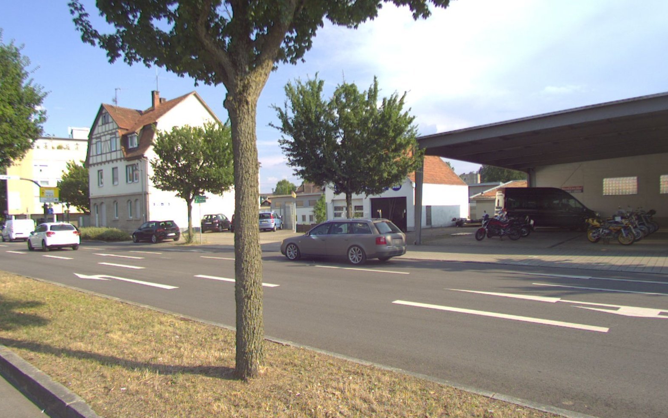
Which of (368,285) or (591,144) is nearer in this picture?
(368,285)

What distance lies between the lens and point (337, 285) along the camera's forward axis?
9.55m

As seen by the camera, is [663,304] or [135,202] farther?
[135,202]

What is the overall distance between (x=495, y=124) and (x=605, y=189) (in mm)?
20478

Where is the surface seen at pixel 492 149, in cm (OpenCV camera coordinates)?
(789, -289, 2188)

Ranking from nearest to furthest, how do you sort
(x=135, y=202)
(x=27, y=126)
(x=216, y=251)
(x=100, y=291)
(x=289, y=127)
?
(x=100, y=291)
(x=27, y=126)
(x=289, y=127)
(x=216, y=251)
(x=135, y=202)

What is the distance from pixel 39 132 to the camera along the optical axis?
36.4 feet

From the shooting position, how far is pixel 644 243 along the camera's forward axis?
18020 mm

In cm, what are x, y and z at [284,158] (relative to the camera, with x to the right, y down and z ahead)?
(-226, -221, 1940)

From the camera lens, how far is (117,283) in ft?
32.9

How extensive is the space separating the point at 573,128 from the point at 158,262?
1864cm

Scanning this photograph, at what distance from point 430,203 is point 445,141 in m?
14.8

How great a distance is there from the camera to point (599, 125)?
63.2 feet

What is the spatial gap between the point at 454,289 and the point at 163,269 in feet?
28.9

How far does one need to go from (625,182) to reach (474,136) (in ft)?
66.0

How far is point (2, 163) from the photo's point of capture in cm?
1036

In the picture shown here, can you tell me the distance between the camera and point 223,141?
24.1 metres

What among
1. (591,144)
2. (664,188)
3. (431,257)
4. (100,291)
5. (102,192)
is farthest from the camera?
(102,192)

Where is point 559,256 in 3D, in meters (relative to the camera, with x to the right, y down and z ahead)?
(7.44, 1.52, 14.66)

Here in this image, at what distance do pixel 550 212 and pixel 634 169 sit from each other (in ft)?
32.5

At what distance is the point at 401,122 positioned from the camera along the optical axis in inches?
649

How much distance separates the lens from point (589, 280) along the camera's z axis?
9817 mm

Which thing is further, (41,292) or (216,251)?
(216,251)
